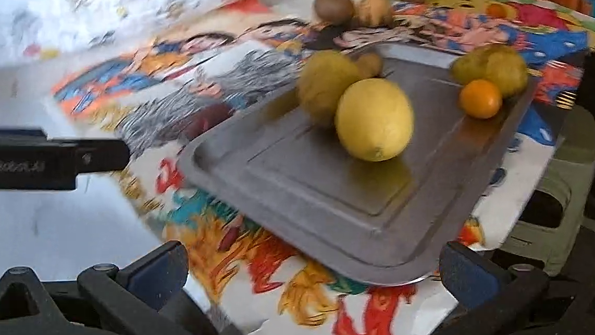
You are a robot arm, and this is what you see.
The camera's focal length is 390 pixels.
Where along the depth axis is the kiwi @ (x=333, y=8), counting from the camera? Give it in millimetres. 524 millimetres
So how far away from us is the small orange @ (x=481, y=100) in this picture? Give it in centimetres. 29.7 centimetres
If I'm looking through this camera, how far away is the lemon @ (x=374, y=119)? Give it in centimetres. 24.8 centimetres
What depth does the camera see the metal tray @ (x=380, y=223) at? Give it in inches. 9.0 inches
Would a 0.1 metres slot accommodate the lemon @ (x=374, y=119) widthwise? Yes
